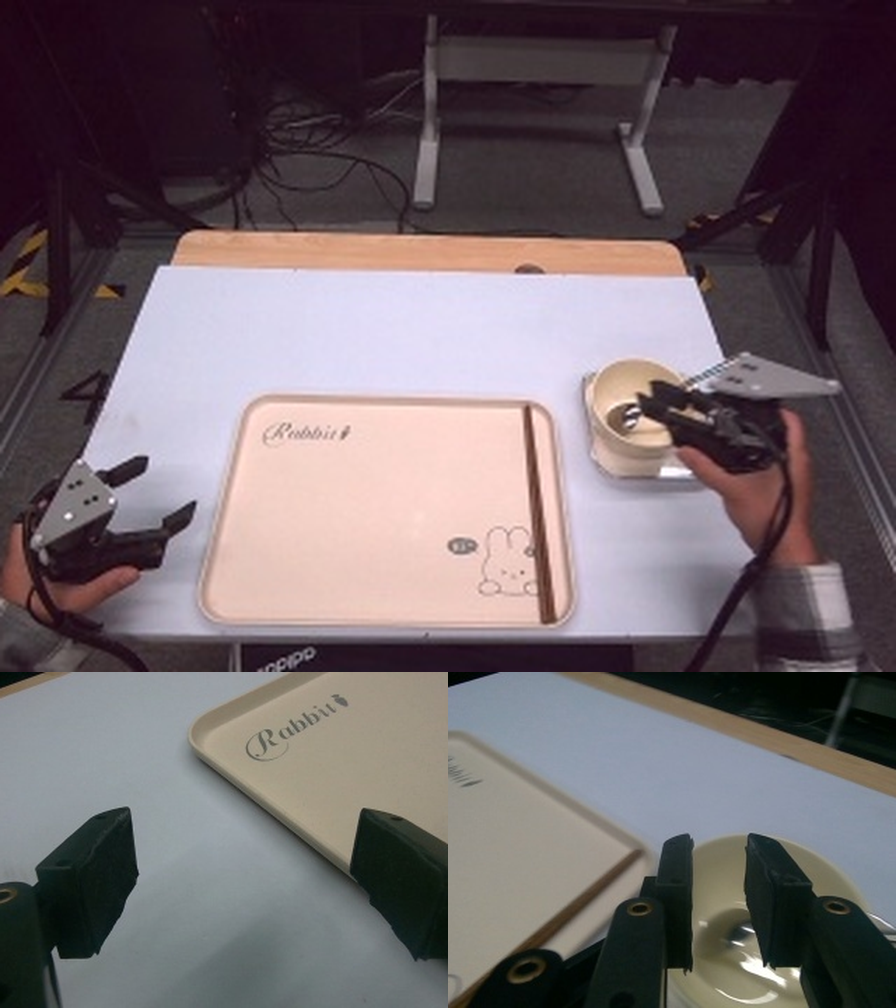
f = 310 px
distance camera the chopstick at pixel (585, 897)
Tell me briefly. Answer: 24.4 centimeters.
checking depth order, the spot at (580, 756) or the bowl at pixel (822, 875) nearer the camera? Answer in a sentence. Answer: The bowl at pixel (822, 875) is closest.
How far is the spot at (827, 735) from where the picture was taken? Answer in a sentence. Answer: Its depth is about 161.0 centimeters.
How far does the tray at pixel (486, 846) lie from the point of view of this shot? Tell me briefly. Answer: 29.1 centimeters.
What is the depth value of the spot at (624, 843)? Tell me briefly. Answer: Roughly 28.5 centimeters.
